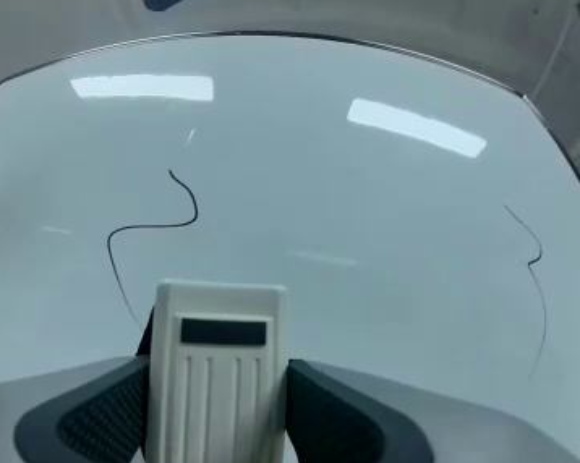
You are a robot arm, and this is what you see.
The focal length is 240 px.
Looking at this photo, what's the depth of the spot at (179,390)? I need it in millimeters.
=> Approximately 74 mm.
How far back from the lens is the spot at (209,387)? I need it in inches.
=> Approximately 3.1 in.
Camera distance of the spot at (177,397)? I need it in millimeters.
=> Approximately 73 mm.
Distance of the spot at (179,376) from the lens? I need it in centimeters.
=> Approximately 7.6 cm.
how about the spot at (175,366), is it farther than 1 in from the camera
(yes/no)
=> Yes.
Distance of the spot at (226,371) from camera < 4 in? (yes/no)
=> Yes.
